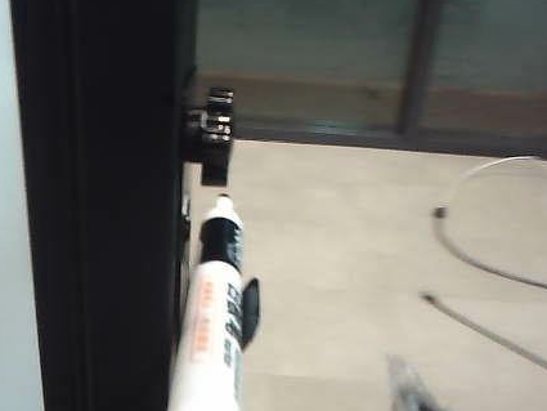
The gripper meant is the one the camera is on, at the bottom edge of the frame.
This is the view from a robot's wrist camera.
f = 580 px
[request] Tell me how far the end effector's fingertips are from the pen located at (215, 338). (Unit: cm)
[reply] 4 cm
